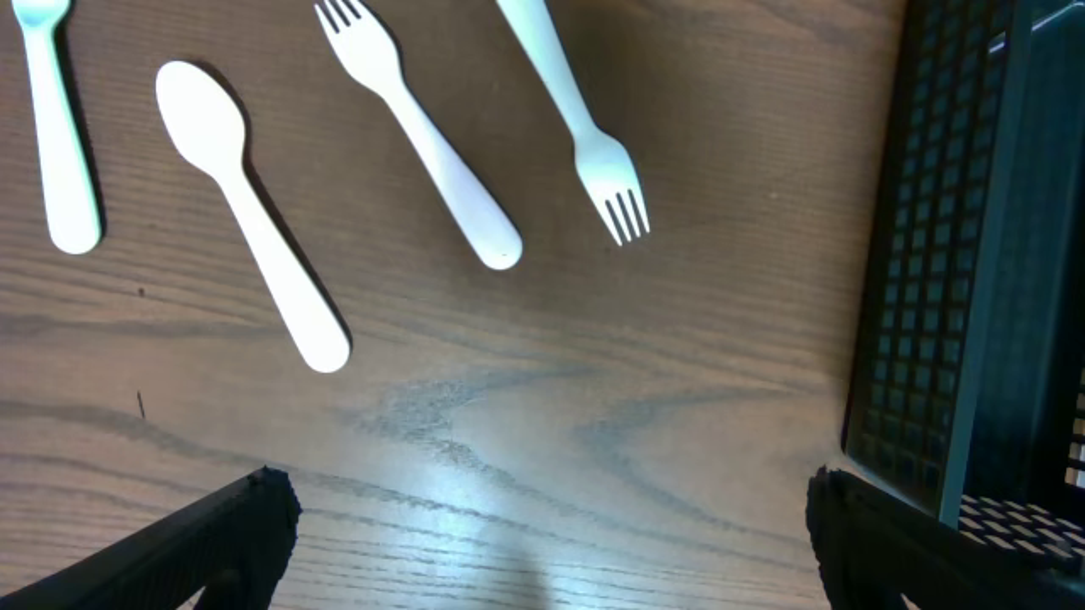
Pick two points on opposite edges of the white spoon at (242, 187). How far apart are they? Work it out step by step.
Actual size ≈ 16.7 cm
Endpoints: (170, 62), (343, 363)
Size in the image = sqrt((343 - 170)^2 + (363 - 62)^2) = 347 px
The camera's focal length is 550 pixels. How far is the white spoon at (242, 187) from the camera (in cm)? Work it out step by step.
Depth = focal length * actual size / size in the image = 550 * 16.7 / 347 = 26.5 cm
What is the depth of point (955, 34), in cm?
24.2
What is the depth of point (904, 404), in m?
0.233
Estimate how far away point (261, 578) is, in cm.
9.1
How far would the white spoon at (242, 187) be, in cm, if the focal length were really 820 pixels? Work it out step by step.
Depth = focal length * actual size / size in the image = 820 * 16.7 / 347 = 39.5 cm
